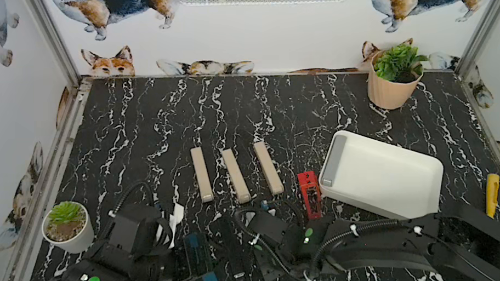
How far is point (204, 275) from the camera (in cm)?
66.2
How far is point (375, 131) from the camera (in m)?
1.11
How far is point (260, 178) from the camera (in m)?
1.02
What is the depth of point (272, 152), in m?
1.07
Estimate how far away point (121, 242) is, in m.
0.58
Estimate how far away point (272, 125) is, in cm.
112.5
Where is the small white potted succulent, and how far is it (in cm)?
(68, 226), 84.8 cm
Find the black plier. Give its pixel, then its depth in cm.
(238, 263), 88.0 cm
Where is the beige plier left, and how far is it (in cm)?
(204, 179), 98.3 cm
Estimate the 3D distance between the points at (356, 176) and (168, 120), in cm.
52.5
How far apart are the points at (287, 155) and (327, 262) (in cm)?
46.0
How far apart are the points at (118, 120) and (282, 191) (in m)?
0.50
